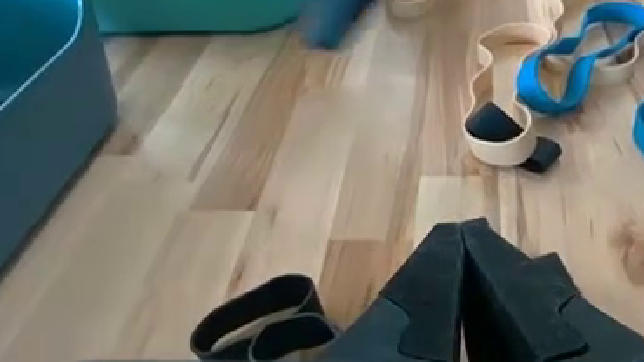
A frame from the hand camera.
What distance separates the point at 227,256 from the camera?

Approximately 11.7 in.

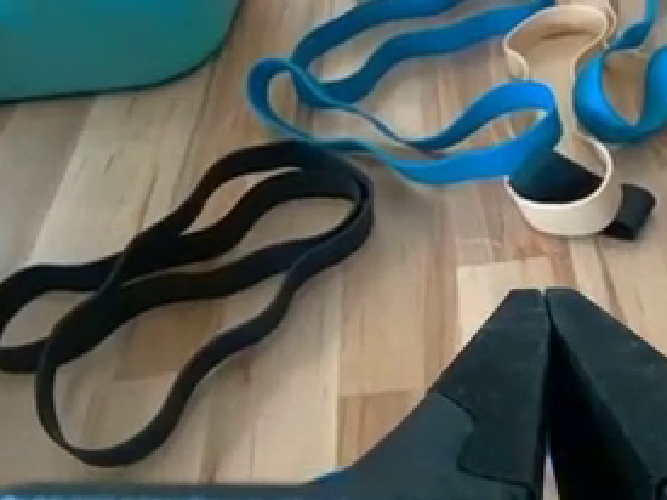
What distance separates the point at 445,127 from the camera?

Approximately 13.9 in.

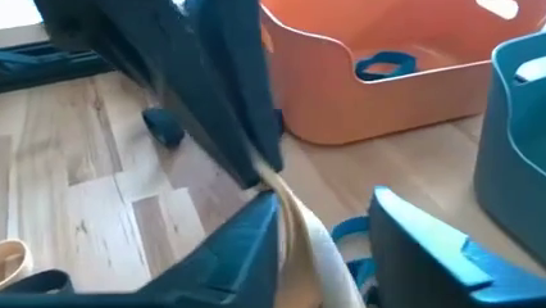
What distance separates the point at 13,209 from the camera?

Approximately 12.9 in.

